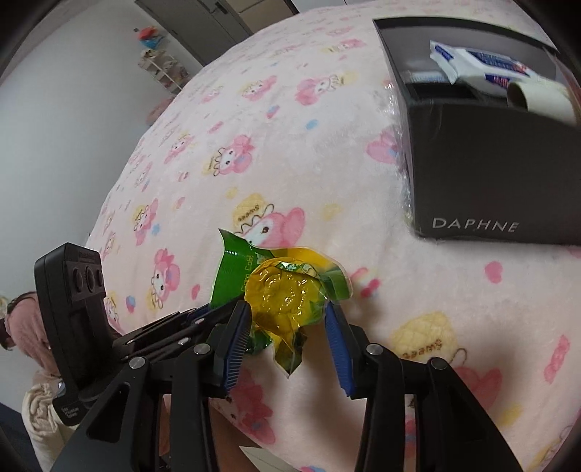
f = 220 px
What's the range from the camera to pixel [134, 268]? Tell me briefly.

About 31.1 centimetres from the camera.

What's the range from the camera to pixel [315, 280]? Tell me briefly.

About 12.3 centimetres from the camera.

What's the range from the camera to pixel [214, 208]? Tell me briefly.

About 26.0 centimetres from the camera.

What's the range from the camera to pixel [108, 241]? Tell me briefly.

About 44.1 centimetres from the camera.

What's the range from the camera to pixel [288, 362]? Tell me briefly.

About 11.8 centimetres from the camera.

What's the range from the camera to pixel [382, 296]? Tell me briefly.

About 13.7 centimetres from the camera.

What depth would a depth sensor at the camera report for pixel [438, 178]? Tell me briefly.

About 9.1 centimetres from the camera.

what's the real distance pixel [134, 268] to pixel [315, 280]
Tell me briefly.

Best guess: 33.1 centimetres.

